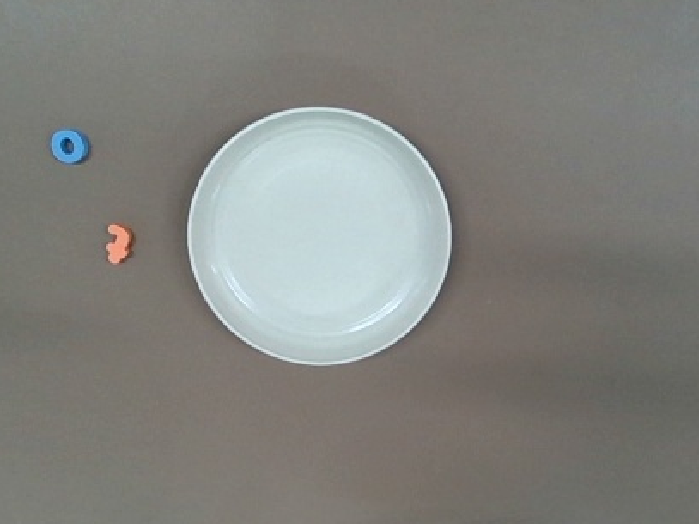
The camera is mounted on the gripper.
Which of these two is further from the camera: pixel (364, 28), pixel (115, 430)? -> Pixel (115, 430)
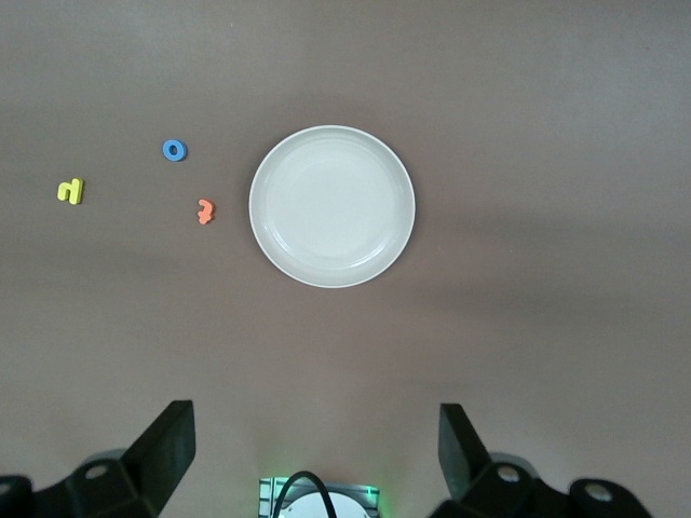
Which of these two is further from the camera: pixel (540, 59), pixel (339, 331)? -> Pixel (339, 331)
